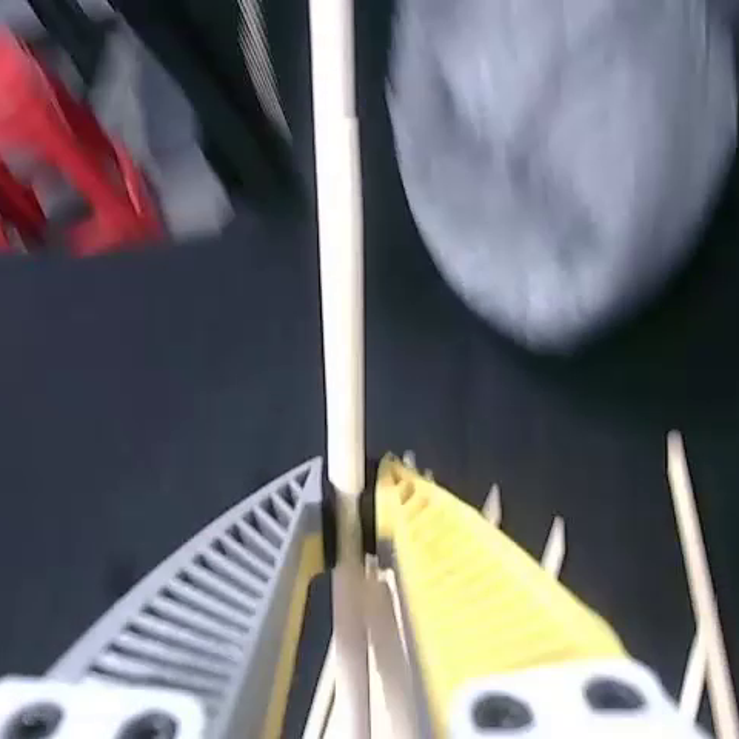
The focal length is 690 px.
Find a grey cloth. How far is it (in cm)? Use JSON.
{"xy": [559, 171], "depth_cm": 26.9}
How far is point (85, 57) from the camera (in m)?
2.058
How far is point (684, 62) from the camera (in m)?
0.243
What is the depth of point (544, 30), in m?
0.247
